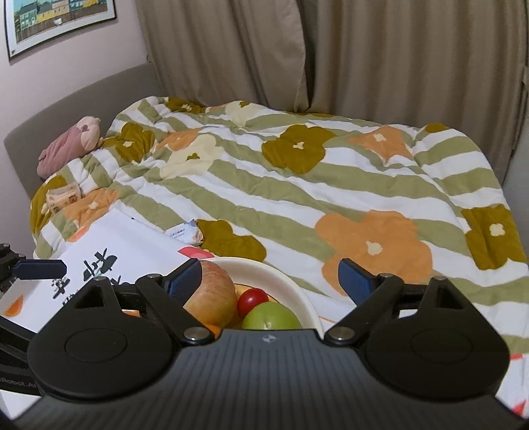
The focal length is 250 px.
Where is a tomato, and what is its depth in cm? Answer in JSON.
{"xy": [251, 299], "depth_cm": 22.5}
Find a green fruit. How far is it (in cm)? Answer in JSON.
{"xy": [269, 318], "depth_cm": 19.2}
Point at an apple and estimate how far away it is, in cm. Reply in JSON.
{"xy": [212, 299], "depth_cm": 19.8}
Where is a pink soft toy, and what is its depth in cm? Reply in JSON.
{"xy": [67, 147], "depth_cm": 84.8}
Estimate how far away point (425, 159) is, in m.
0.751
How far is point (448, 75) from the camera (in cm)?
74.3
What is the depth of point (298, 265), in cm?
50.5
